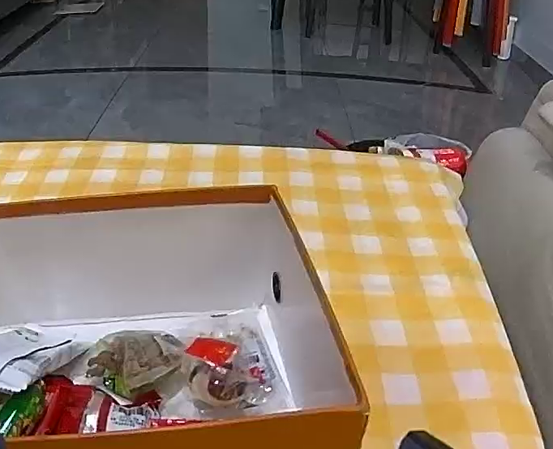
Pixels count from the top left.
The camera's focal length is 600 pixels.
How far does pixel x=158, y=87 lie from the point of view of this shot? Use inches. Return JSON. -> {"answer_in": 85.1}
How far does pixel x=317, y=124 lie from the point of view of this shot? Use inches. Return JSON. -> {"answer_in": 76.6}
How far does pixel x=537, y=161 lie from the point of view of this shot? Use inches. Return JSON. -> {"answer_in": 33.8}
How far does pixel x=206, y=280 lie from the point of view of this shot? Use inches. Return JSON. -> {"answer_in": 18.7}
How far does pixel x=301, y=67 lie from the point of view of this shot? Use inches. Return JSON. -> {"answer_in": 96.5}
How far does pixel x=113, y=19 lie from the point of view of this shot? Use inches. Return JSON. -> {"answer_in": 121.2}
